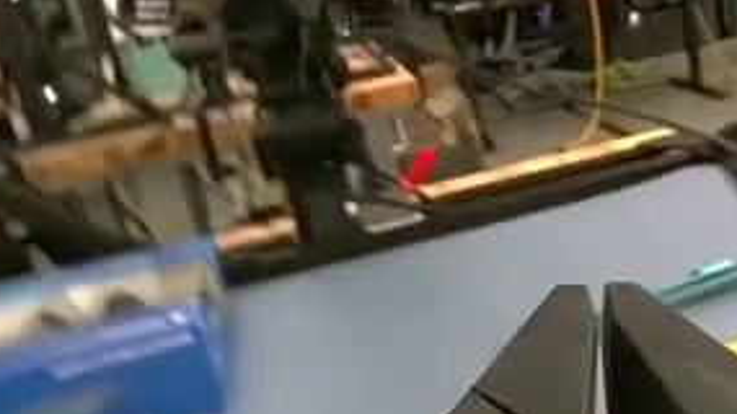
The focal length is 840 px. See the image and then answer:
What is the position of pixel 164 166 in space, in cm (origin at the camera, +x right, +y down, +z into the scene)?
(-38.1, -7.9, 172.9)

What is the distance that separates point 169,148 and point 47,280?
1069mm

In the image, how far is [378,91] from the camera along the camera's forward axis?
1615 mm

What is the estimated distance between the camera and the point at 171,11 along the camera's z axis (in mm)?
591

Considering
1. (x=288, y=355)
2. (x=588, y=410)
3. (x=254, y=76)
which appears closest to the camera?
(x=588, y=410)

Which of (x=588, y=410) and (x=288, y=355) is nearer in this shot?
(x=588, y=410)

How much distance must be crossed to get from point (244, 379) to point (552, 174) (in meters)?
0.380

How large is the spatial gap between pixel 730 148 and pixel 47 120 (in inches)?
63.53

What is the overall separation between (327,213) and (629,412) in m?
0.689

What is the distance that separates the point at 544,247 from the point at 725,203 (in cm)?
15.6

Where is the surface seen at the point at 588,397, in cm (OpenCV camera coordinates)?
(1.9, 1.7, 7.2)

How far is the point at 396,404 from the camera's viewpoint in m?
0.498

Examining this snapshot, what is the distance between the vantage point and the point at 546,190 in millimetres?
782

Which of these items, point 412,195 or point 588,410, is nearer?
point 588,410

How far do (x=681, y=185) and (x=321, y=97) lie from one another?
326 millimetres

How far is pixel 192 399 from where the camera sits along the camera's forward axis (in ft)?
1.767

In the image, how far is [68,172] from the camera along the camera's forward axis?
171.8 centimetres

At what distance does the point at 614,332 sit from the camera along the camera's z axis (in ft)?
0.286

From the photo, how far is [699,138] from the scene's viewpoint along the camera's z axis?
0.788 metres

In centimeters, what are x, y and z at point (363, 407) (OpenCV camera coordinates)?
(0.0, 11.7, 50.6)

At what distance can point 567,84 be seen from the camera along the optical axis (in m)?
4.028

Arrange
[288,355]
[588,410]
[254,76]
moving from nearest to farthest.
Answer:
[588,410], [288,355], [254,76]

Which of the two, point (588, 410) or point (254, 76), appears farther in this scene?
point (254, 76)
